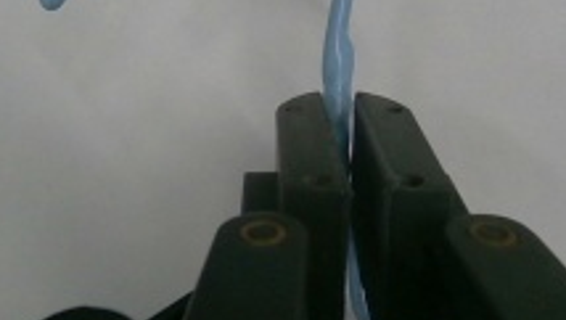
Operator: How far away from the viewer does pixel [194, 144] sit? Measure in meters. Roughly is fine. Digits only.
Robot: 0.13
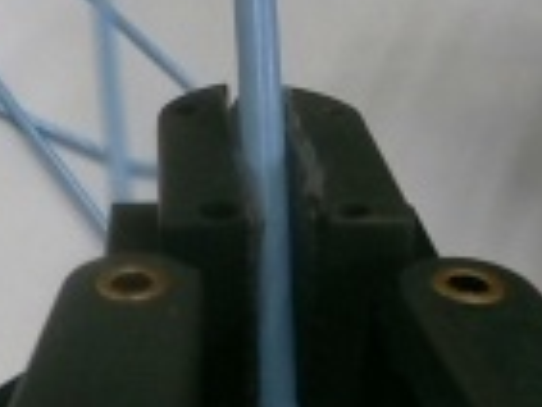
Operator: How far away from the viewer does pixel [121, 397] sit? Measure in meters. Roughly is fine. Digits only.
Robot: 0.06
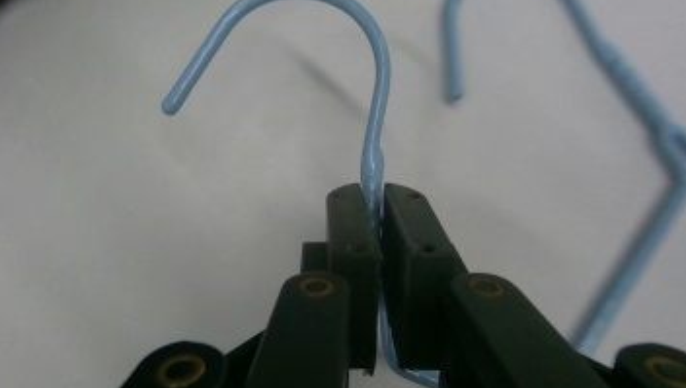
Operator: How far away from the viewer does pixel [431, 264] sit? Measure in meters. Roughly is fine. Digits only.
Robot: 0.07
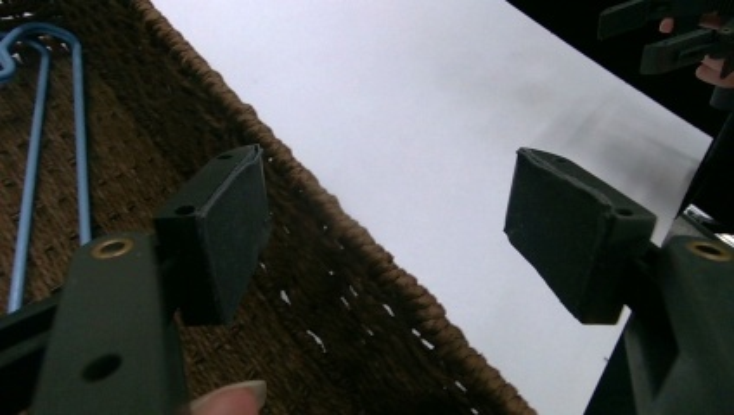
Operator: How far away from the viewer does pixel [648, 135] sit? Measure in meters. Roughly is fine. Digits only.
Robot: 0.45
